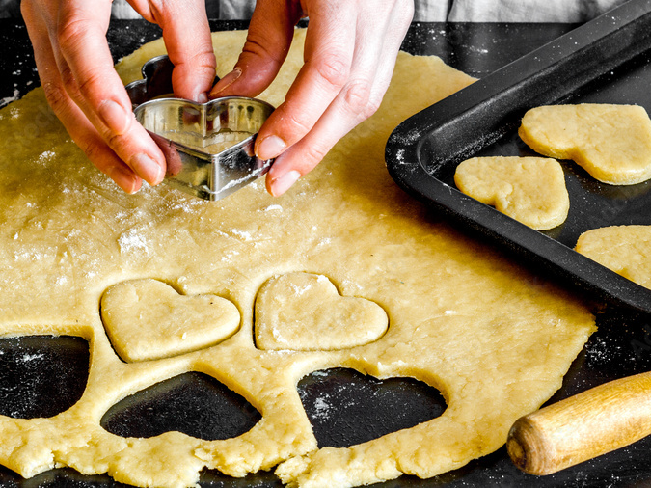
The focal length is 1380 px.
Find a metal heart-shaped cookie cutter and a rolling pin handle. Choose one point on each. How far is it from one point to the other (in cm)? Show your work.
Metal heart-shaped cookie cutter: at (201, 134), depth ~ 57.2 cm
Rolling pin handle: at (614, 414), depth ~ 46.1 cm
Gap across the image ~ 18.3 cm
Depth gap = 57.2 - 46.1 = 11.1 cm
Distance = sqrt(gap across the image**2 + depth gap**2) = sqrt(18.3**2 + 11.1**2) = 21.4 cm
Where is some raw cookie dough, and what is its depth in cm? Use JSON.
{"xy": [596, 139], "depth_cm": 62.8}
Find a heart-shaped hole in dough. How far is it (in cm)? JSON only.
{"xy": [182, 411], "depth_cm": 51.2}
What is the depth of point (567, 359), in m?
0.525
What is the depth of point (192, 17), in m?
0.572
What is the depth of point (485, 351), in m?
0.528
